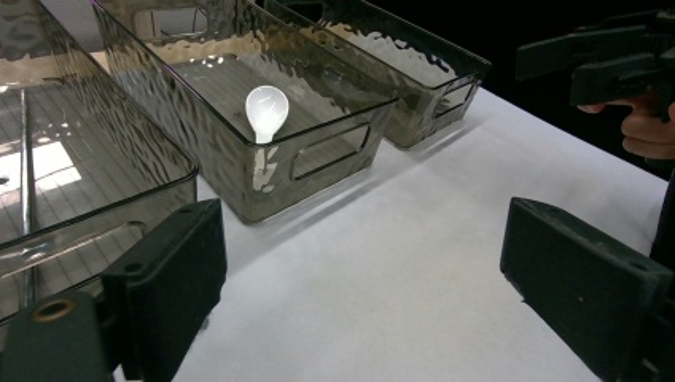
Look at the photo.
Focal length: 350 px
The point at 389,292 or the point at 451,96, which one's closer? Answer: The point at 389,292.
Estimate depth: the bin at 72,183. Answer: Approximately 248 mm.
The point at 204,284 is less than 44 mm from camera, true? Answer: No.
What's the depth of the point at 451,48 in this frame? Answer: Approximately 447 mm.
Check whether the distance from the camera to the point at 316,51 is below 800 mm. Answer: Yes.
